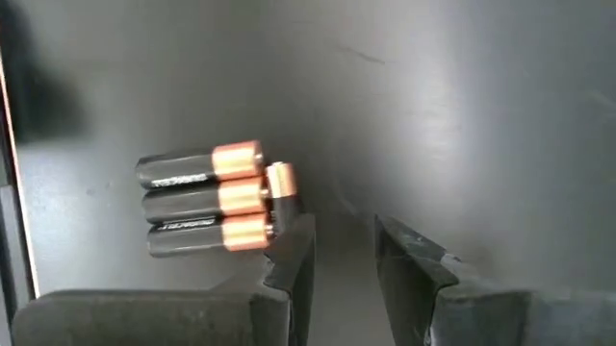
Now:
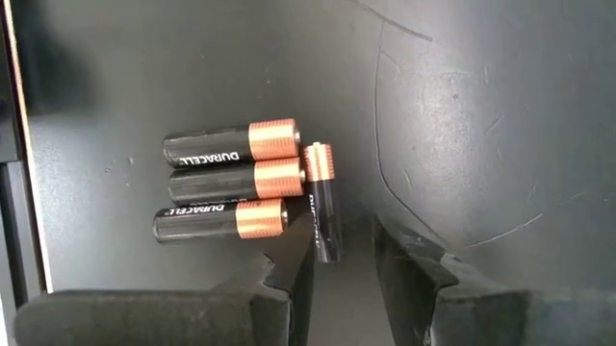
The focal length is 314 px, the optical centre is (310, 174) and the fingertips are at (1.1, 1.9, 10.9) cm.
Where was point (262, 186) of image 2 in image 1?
[227, 205]
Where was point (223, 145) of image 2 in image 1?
[191, 168]
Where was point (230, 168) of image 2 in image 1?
[198, 188]
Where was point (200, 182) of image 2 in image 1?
[172, 202]
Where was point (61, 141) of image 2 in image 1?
[47, 167]
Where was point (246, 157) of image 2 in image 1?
[212, 177]
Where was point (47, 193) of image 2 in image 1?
[35, 215]
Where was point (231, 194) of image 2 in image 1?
[202, 212]
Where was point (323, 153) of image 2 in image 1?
[284, 172]
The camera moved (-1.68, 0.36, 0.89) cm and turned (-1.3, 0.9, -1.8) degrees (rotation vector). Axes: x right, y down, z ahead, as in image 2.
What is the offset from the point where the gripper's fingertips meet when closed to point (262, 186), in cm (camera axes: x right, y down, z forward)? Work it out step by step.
Match in image 1: (227, 205)
Lens distortion: small
Corrected for the turn = (227, 205) rotated by (1.3, -0.9, 1.8) degrees = (221, 195)
Parallax in x = 221 − 262 = -41 px
Pixels from centre = 221 − 310 = -89 px
Depth = (focal length × move right − pixels from centre × move ahead) / parallax = (314 × (-1.68) − (-89) × 0.89) / (-41) = (-527.52 − (-79.21)) / (-41) = -448.31 / (-41) = 10.9 cm
Right of the camera = (x − centre x) × depth / focal length = (262 − 310) × 10.9 / 314 = -1.7 cm
Down from the camera = (y − centre y) × depth / focal length = (186 − 174) × 10.9 / 314 = 0.4 cm
From the fingertips = (right, down, depth) − fingertips = (-1.7, 0.4, 10.9) − (1.1, 1.9, 10.9) = (-2.8, -1.5, 0.0) cm
Between the fingers? maybe
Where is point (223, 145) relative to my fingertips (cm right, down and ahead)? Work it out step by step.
Match in image 1: (191, 168)
Lens distortion: small
Corrected for the turn = (191, 168) rotated by (1.3, -0.9, 1.8) degrees = (186, 157)
Parallax in x = 186 − 223 = -37 px
Pixels from centre = 186 − 310 = -124 px
Depth = (focal length × move right − pixels from centre × move ahead) / parallax = (314 × (-1.68) − (-124) × 0.89) / (-37) = (-527.52 − (-110.36)) / (-37) = -417.16 / (-37) = 11.3 cm
Right of the camera = (x − centre x) × depth / focal length = (223 − 310) × 11.3 / 314 = -3.1 cm
Down from the camera = (y − centre y) × depth / focal length = (145 − 174) × 11.3 / 314 = -1.0 cm
From the fingertips = (right, down, depth) − fingertips = (-3.1, -1.0, 11.3) − (1.1, 1.9, 10.9) = (-4.2, -2.9, 0.4) cm
Between the fingers? no
